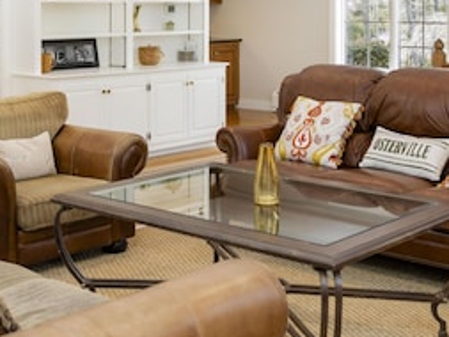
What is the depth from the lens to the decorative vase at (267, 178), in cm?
407.4
